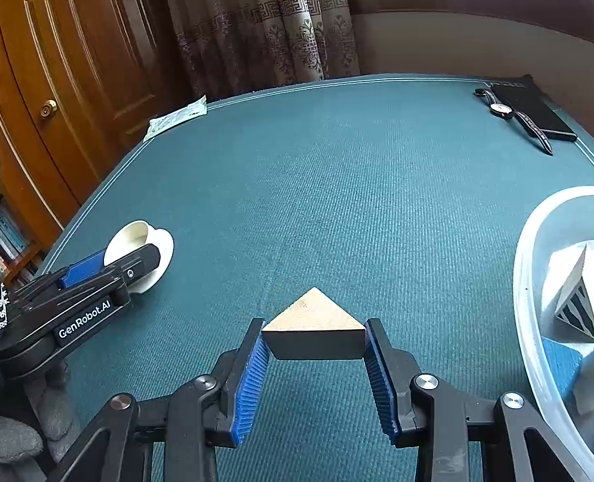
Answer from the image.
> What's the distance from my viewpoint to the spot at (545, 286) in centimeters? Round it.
Roughly 14 cm.
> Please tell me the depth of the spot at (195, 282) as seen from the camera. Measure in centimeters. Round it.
I'd estimate 22 cm.
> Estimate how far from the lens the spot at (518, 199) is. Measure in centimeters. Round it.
Around 19 cm.
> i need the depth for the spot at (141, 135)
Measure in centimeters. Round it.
Looks like 99 cm.
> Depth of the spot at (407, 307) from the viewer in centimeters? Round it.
16 cm.
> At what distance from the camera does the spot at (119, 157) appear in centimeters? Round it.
Roughly 97 cm.
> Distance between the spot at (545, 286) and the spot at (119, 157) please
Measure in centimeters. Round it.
That's roughly 124 cm.
